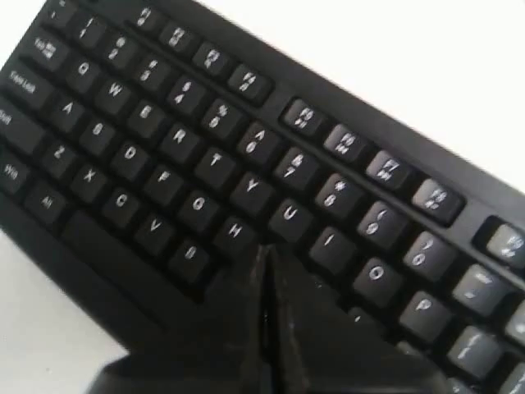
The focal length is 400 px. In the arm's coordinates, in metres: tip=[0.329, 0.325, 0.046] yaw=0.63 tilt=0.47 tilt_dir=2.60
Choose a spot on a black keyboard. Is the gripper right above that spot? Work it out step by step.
Black keyboard: pixel (168, 145)
Where the gripper would land: (282, 275)
Error right in the image ≈ -0.049 m
Error up in the image ≈ 0.051 m
Image right, in the arm's axes = (cos(yaw), sin(yaw)) = (cos(0.63), sin(0.63)) = (0.808, 0.589)
Image up, in the arm's axes = (-sin(yaw), cos(yaw)) = (-0.589, 0.808)
Move = error right · image right + error up · image up = -0.049 · (0.808, 0.589) + 0.051 · (-0.589, 0.808) = (-0.070, 0.012) m
Target = tip + move = (0.329, 0.325) + (-0.070, 0.012) = (0.259, 0.337) m
Length of the move = √((-0.070)² + 0.012²) = 0.071 m
Lined up (within 0.02 m)? 0.071 ≥ 0.02, so no
